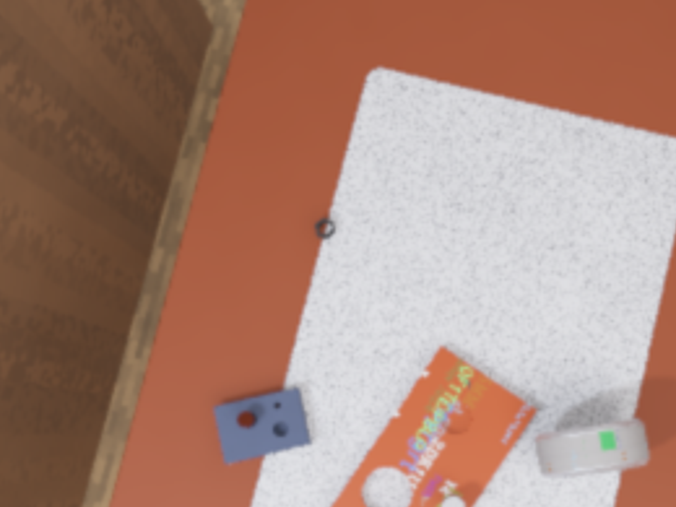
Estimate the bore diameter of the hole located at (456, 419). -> 0.025 meters
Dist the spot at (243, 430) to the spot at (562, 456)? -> 0.260 meters
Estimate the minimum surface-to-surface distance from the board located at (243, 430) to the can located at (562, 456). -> 0.181 meters
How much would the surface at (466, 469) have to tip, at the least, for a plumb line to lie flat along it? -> 90 degrees
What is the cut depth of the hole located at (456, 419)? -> 0.006 meters
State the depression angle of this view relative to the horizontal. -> 78 degrees
